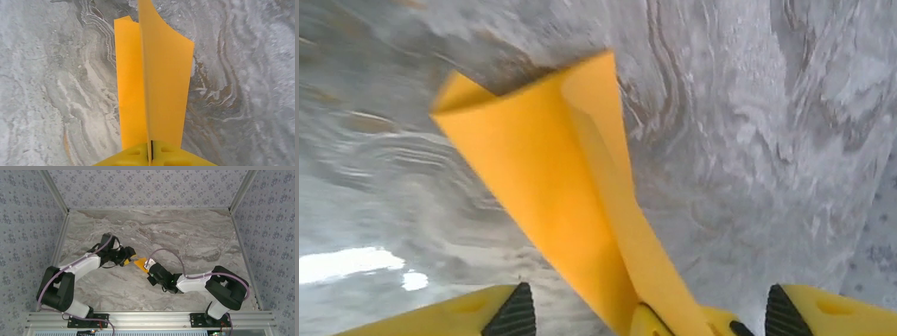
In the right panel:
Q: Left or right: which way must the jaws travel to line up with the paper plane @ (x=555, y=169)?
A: Left, I think.
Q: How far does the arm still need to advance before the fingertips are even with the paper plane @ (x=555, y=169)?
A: Approximately 8.8 centimeters.
